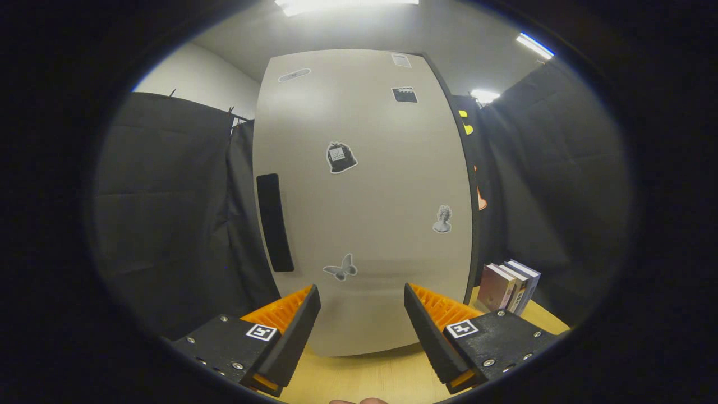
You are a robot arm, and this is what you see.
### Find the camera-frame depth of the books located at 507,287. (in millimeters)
329 millimeters

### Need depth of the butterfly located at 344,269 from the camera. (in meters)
0.230 meters

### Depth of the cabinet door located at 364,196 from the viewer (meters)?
0.227 meters

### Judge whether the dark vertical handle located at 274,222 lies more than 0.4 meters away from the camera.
nope

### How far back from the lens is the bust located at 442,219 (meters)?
0.226 meters

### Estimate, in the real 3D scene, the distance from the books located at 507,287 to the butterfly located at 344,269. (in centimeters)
44.1 centimeters

